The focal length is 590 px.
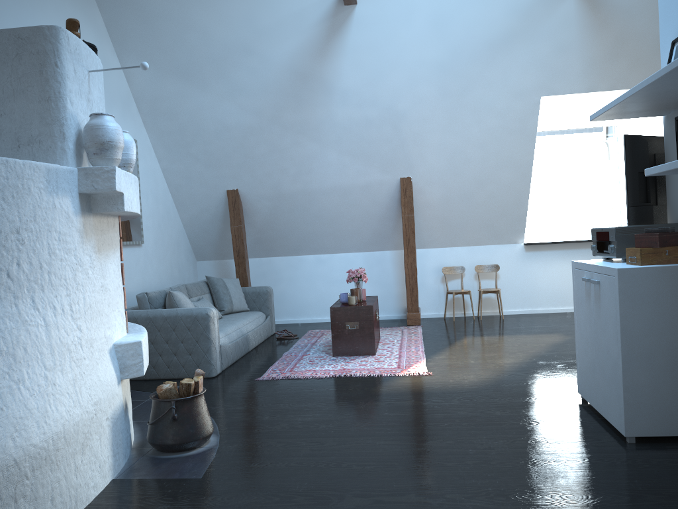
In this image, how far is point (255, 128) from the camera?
692 cm

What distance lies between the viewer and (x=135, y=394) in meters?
4.75

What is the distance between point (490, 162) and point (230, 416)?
4.58m

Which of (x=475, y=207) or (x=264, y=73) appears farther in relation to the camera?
(x=475, y=207)

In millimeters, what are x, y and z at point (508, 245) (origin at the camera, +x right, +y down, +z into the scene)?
(2290, -121, 7917)

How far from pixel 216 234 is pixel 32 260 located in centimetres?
545

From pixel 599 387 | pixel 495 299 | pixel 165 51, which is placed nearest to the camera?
pixel 599 387

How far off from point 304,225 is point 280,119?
1605 millimetres

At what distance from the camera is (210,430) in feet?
11.3

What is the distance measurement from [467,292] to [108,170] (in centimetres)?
558

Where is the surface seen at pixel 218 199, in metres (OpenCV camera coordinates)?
(-1.57, -0.72, 7.66)

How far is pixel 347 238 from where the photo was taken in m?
8.00

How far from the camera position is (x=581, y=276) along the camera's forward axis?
3.69m

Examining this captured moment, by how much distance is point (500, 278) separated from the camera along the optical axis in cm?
795

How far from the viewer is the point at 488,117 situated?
6662 mm

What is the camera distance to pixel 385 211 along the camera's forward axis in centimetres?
766

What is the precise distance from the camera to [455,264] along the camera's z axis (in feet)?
26.3

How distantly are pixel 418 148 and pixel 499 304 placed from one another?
95.5 inches

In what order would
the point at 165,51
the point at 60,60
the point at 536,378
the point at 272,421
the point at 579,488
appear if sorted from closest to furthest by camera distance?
1. the point at 579,488
2. the point at 60,60
3. the point at 272,421
4. the point at 536,378
5. the point at 165,51

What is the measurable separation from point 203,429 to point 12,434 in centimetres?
127

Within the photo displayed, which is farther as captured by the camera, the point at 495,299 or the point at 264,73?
the point at 495,299

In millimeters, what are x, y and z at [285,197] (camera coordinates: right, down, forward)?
(-688, -739, 7581)

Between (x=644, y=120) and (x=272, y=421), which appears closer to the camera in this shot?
(x=272, y=421)
